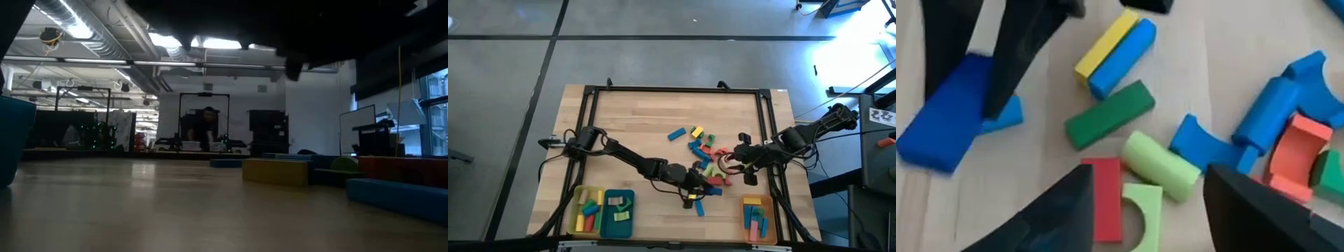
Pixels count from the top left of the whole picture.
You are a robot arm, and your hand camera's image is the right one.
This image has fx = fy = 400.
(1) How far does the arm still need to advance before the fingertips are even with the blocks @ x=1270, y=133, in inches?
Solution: That'd be 7.0 in.
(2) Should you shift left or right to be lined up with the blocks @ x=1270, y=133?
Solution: right
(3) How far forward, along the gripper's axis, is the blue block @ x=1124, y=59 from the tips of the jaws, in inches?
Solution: Roughly 9.1 in ahead of the tips.
